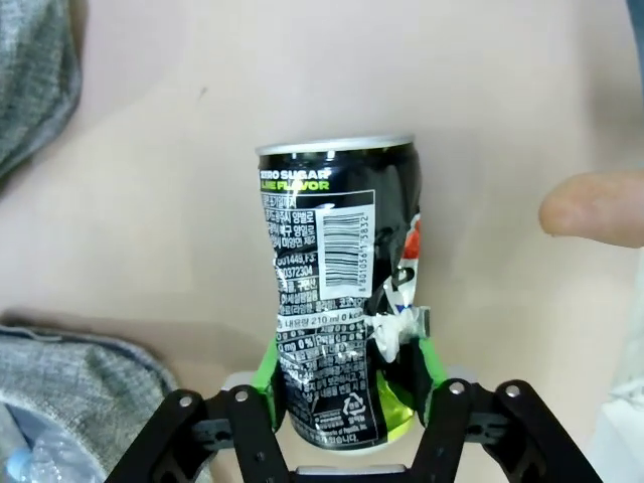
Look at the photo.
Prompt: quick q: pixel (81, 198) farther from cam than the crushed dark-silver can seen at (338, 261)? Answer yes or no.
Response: Yes.

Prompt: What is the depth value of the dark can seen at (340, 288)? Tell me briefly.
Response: Roughly 10.8 centimetres from the viewpoint.

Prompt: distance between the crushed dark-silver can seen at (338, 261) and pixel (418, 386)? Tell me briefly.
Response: Straight line: 5.3 centimetres.

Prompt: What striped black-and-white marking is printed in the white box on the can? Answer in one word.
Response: Barcode

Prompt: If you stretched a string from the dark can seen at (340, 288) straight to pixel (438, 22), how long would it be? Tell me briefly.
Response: Somewhere around 10.9 centimetres.

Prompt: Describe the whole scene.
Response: A dented, mostly black drink can is held between the green-tipped jaws of a black gripper above a pale surface. Grey fabric items are at the left, and the lower one is open with clear plastic inside. A fingertip reaches in from the right.

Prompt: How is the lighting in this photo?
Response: The scene is brightly lit, with soft shadows on the pale surface.

